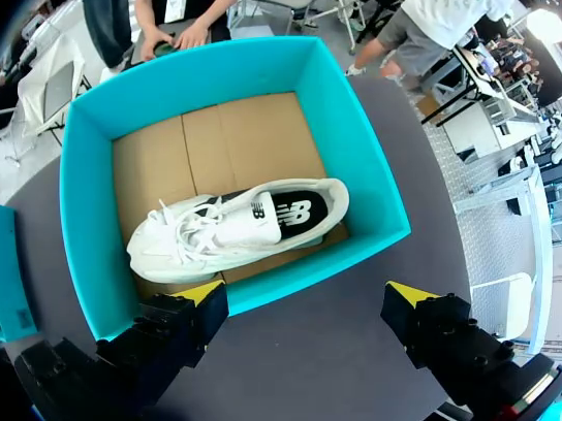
Where along the depth axis is the surface at (378, 382), counting from the camera?
~12.2 inches

Where along the depth axis is the surface at (393, 159), counting from the camera?
~15.6 inches

Where along the depth axis is the surface at (125, 165), counting from the camera?
~11.4 inches

Where along the depth axis is the surface at (147, 182), counting from the camera?
~11.6 inches

